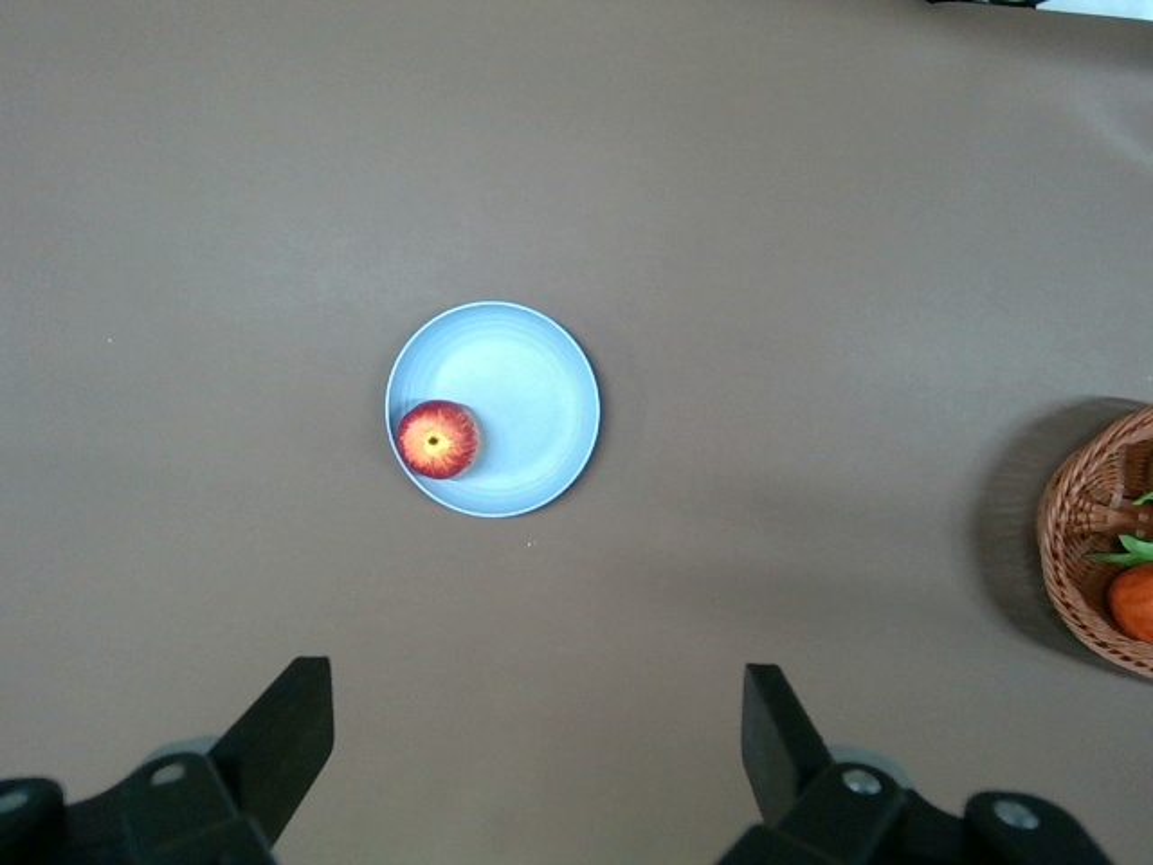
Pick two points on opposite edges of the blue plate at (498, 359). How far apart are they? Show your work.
Physical size ≈ 19.9 cm
Edge pixels: (416, 332), (568, 484)
Size in the image = √((568 - 416)² + (484 - 332)²) = 215 px
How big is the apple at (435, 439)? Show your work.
Physical size ≈ 7.3 cm
Edge pixels: (397, 439), (480, 439)
Size in the image = 480 - 397 = 83 px
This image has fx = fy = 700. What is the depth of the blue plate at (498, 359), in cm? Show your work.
Depth = focal length · physical size / size in the image = 700 · 19.9 / 215 = 64.8 cm
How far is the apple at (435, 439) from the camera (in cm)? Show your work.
Depth = focal length · physical size / size in the image = 700 · 7.3 / 83 = 61.6 cm
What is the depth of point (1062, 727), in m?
0.674
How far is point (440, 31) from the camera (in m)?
0.639
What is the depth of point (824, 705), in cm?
68.0
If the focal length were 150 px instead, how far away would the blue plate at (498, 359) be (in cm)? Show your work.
Depth = focal length · physical size / size in the image = 150 · 19.9 / 215 = 13.9 cm
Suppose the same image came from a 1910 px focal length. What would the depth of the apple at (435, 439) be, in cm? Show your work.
Depth = focal length · physical size / size in the image = 1910 · 7.3 / 83 = 168.0 cm
